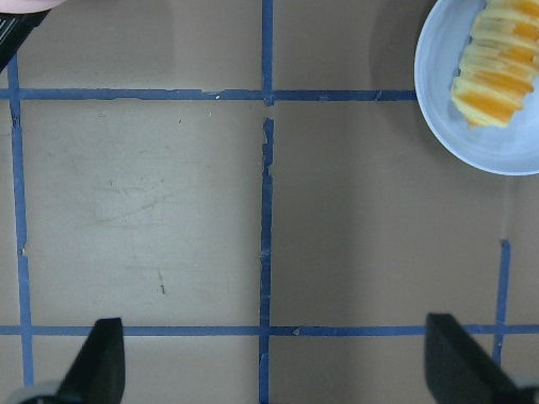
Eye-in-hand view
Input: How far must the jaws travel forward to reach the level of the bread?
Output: 10.9 in.
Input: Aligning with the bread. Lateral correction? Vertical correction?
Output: Right 8.9 in / up 5.1 in.
